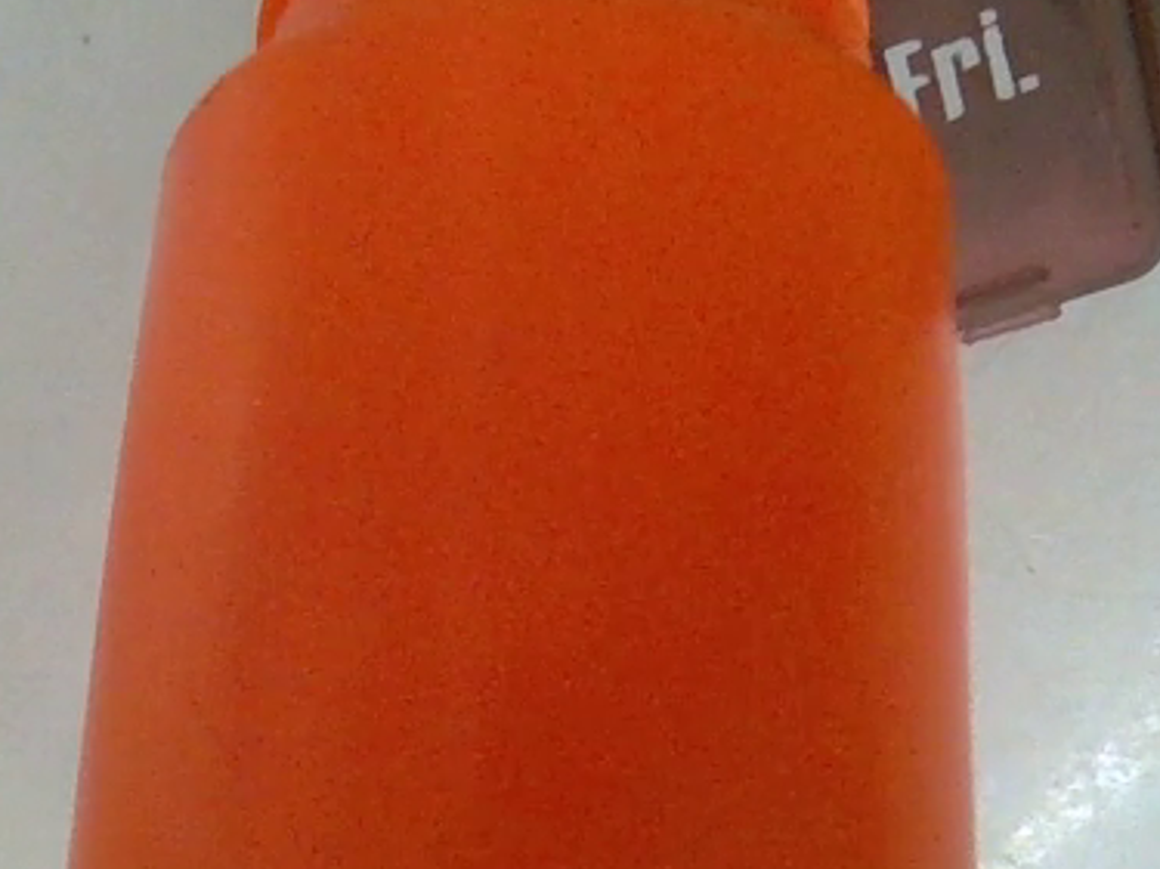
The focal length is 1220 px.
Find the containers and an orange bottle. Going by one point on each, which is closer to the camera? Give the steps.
Containers: at (1155, 66), depth ~ 9.4 cm
Orange bottle: at (536, 650), depth ~ 5.7 cm
Depths: 5.7 < 9.4
Answer: orange bottle
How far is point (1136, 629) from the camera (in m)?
0.129
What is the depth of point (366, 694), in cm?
5.8
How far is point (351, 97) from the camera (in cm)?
6.5
